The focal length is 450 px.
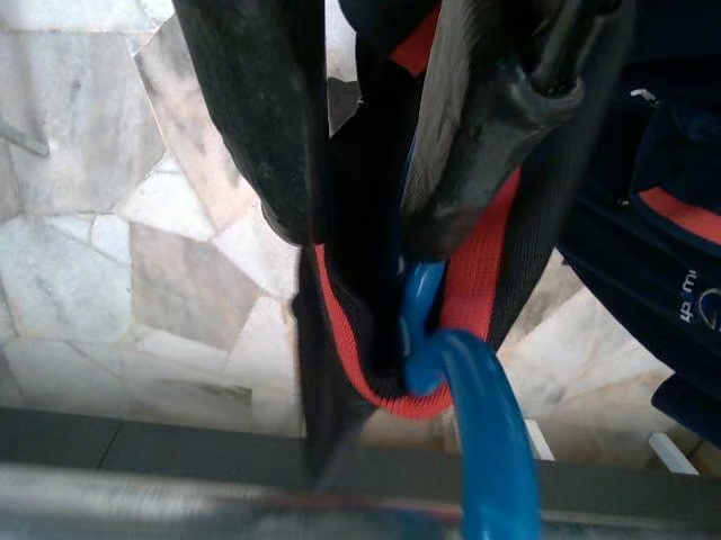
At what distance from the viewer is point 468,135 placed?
0.197 ft

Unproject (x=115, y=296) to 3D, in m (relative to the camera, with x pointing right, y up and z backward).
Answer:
(-0.548, -0.044, -0.998)

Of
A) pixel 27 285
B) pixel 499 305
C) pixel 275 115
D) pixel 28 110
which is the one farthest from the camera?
pixel 27 285

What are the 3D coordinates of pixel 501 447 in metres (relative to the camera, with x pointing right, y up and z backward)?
(0.020, -0.025, -0.064)

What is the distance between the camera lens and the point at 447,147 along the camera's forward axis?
64mm

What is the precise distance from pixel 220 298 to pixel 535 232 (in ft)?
3.237

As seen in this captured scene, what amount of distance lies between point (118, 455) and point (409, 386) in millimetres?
926

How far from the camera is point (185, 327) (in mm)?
1047

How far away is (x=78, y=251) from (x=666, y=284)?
1025 millimetres

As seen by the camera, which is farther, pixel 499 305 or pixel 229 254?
pixel 229 254

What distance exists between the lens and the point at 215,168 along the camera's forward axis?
860mm

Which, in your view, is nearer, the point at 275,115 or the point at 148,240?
the point at 275,115

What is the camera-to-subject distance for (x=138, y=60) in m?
0.764

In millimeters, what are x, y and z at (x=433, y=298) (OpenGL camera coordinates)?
(15, -5, -93)

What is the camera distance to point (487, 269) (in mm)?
91

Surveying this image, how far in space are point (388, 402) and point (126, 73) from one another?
2.874 feet

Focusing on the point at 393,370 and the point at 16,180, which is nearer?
the point at 393,370

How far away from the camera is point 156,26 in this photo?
0.739 metres

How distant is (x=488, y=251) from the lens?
90 mm

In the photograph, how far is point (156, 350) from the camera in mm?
1076

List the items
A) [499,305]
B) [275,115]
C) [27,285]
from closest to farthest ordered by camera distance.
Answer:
[275,115] → [499,305] → [27,285]

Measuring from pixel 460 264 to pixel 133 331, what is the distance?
1111 millimetres
